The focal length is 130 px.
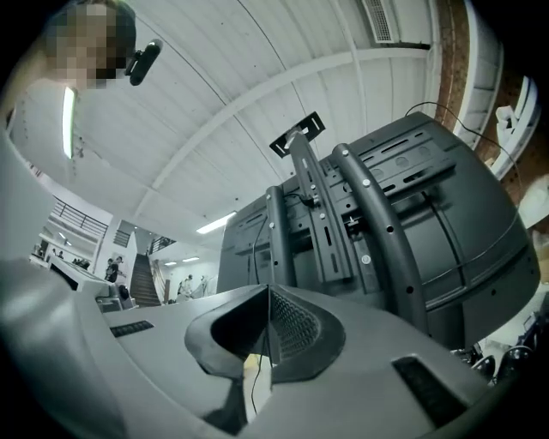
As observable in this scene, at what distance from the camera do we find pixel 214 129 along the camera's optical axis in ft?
4.36

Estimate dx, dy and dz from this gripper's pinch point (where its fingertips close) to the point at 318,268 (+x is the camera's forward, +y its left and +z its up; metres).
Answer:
(0.146, -0.105, -0.044)

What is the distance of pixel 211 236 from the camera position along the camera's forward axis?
3.81 metres

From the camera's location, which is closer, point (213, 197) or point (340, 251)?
point (340, 251)

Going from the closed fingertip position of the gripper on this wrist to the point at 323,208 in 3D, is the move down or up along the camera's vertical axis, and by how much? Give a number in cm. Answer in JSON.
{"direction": "up", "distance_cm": 8.4}

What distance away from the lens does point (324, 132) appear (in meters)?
1.46

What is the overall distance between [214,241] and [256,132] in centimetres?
367.7

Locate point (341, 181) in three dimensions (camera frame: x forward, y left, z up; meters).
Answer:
(0.284, -0.169, 0.098)

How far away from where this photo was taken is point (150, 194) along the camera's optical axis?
1930 mm

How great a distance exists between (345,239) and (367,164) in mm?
186

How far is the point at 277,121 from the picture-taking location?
4.382 feet

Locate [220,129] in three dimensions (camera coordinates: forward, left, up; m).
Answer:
(1.338, 0.614, 1.135)

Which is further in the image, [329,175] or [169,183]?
[169,183]

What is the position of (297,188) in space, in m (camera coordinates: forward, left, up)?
(0.504, -0.103, 0.134)

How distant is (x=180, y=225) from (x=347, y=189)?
3.82 meters

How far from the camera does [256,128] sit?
1.40 metres

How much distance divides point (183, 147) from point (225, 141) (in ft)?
1.88

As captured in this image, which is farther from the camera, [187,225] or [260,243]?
[187,225]

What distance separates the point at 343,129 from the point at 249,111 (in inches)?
48.78

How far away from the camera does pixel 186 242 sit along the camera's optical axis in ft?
13.22

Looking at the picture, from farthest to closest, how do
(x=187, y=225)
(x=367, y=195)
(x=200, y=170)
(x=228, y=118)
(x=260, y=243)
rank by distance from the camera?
(x=187, y=225) > (x=200, y=170) > (x=228, y=118) > (x=260, y=243) > (x=367, y=195)

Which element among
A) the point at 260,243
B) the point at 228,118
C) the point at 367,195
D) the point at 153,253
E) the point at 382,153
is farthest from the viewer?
the point at 153,253

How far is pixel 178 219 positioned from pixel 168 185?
3.768 ft

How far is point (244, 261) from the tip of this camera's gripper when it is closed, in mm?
463

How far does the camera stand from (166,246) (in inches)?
183.53

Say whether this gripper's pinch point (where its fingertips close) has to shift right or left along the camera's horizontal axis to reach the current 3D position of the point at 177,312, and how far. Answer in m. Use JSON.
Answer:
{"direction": "left", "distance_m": 0.037}

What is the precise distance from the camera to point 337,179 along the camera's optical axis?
29.2 cm
